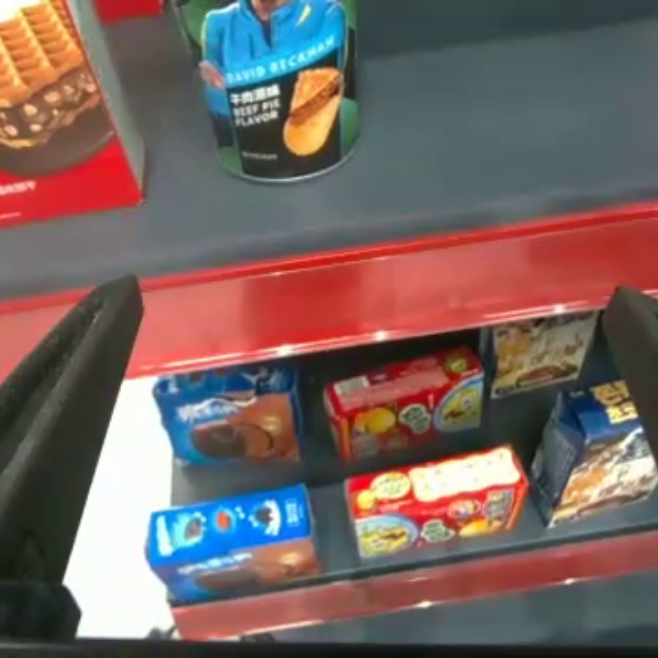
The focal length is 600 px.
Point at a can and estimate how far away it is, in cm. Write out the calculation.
Position in the image: (275, 46)
Edges: (203, 90), (355, 90)
Size in pixels = 355 - 203 = 152 px
Physical size ≈ 5.7 cm
Distance from the camera = focal length * physical size / size in pixels = 600 * 5.7 / 152 = 22.5 cm
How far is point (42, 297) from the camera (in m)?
0.220
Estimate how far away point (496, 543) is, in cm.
53.6
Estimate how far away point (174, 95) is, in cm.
29.8
